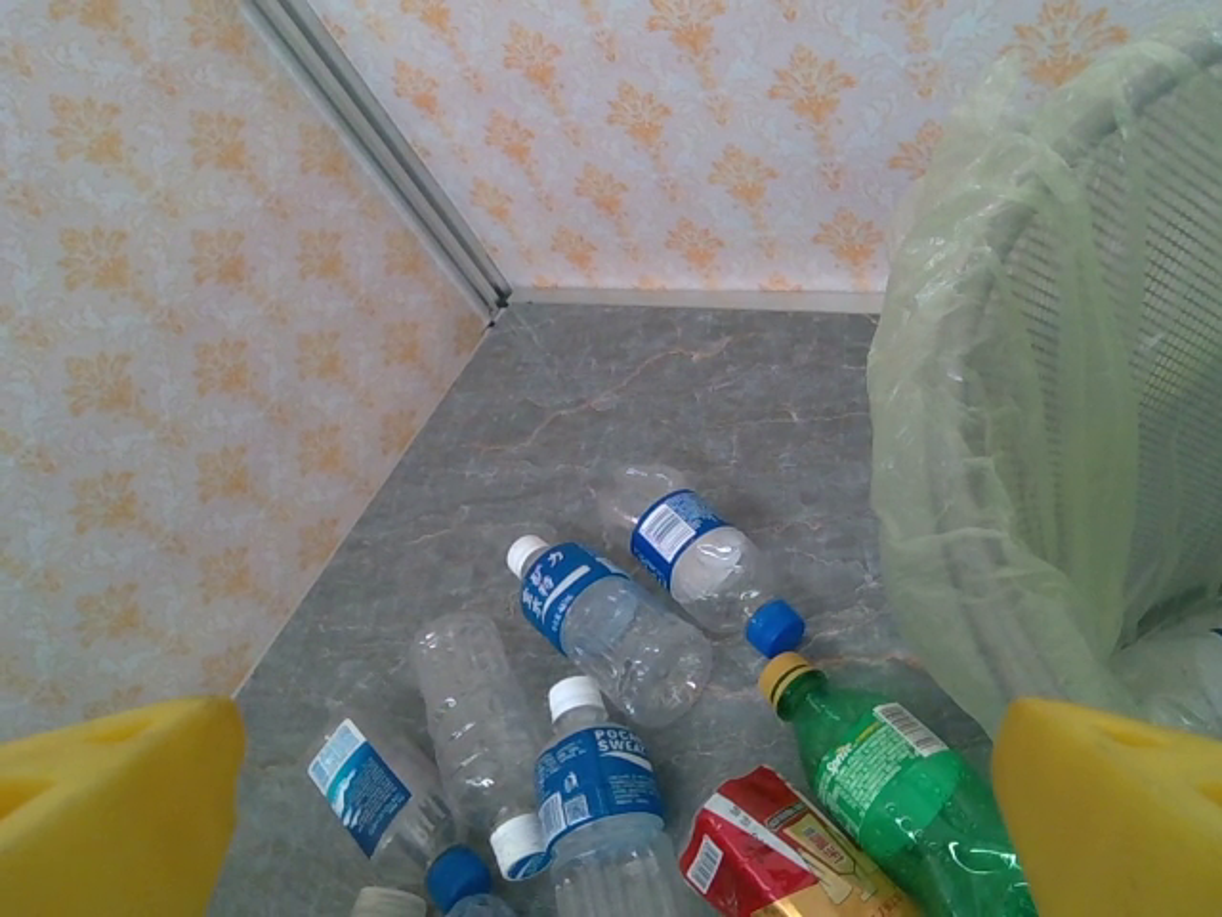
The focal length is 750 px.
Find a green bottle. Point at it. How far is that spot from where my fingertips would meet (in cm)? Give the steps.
Where the fingertips would meet: pixel (621, 733), depth ≈ 9.3 cm
Green bottle: pixel (905, 793), depth ≈ 31.1 cm
Forward = object depth - fingertip depth = 31.1 - 9.3 = 21.8 cm
Right of the fingertips ≈ 12.0 cm
Down from the fingertips ≈ 10.8 cm
Straight-line distance = √(forward² + right² + down²) = √(21.8² + 12.0² + 10.8²) = 27.1 cm
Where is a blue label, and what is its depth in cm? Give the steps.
Pixel: (596, 774)
Opposite edges: (539, 797), (650, 766)
Apparent span = √((650 - 539)² + (797 - 766)²) = 115 px
Real span ≈ 5.8 cm
Depth = focal length × real span / apparent span = 750 × 5.8 / 115 = 37.8 cm
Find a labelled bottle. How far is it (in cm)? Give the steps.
Pixel: (646, 658)
Opposite edges: (571, 658), (638, 585)
Apparent span = √((638 - 571)² + (658 - 585)²) = 99 px
Real span ≈ 5.8 cm
Depth = focal length × real span / apparent span = 750 × 5.8 / 99 = 43.9 cm
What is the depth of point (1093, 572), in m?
0.267
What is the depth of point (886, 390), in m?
0.157
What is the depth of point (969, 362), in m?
0.155
